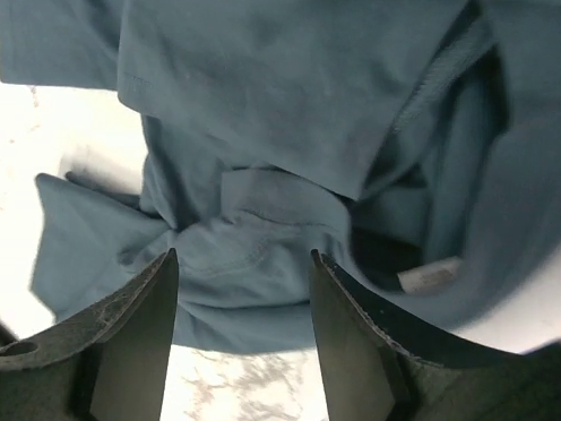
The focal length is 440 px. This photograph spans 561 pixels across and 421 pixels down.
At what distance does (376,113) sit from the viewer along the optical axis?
0.17 metres

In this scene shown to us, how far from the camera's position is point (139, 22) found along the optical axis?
186mm

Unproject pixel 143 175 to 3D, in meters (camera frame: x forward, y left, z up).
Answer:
(0.273, 0.087, 0.022)

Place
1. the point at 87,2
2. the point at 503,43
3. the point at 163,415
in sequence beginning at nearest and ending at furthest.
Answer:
the point at 503,43
the point at 87,2
the point at 163,415

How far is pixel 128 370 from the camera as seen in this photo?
87mm

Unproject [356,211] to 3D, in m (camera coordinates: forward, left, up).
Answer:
(0.207, -0.035, 0.000)

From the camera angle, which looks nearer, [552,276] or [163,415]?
[552,276]

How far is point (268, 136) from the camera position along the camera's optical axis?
0.19m

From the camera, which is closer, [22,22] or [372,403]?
[372,403]

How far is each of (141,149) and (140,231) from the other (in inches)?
2.11

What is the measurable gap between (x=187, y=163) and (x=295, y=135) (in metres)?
0.10

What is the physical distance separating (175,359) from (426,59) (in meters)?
0.27

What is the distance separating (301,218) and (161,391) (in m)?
0.11

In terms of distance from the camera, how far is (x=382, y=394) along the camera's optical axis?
7.2cm

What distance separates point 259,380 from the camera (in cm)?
29.7

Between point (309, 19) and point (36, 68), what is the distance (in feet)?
0.74

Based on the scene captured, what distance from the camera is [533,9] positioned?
14.6 cm

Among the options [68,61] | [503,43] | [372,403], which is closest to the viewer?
[372,403]

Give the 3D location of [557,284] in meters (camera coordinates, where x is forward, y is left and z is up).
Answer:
(0.204, -0.122, -0.033)

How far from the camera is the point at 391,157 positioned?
0.619ft

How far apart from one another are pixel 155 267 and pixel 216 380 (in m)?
0.21

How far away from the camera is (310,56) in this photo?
0.17 meters

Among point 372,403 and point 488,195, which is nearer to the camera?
point 372,403
